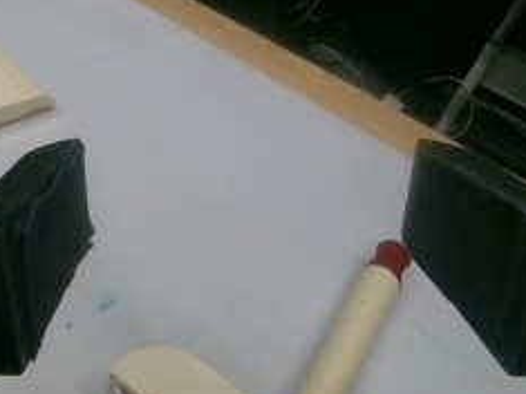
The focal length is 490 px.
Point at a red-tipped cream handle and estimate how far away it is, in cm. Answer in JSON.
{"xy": [332, 374], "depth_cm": 23.1}
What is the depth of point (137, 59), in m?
0.446
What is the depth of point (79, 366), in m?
0.229
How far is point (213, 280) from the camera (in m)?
0.279
